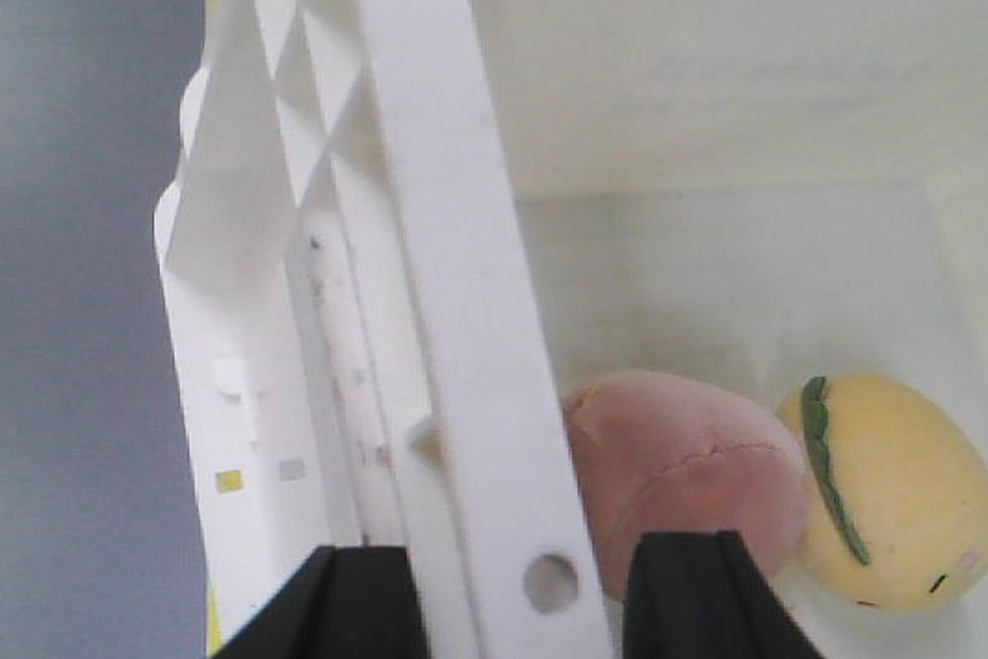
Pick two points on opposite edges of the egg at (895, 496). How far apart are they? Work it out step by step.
Real size: about 8.3 cm
Edges: (878, 376), (911, 609)
Size in pixels = sqrt((911 - 878)^2 + (609 - 376)^2) = 235 px
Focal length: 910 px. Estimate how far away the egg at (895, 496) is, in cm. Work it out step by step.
Distance = focal length * real size / size in pixels = 910 * 8.3 / 235 = 32.1 cm
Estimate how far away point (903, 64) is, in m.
0.321
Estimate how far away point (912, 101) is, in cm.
35.3
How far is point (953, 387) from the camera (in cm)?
42.5
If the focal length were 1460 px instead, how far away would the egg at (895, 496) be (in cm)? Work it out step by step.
Distance = focal length * real size / size in pixels = 1460 * 8.3 / 235 = 51.6 cm
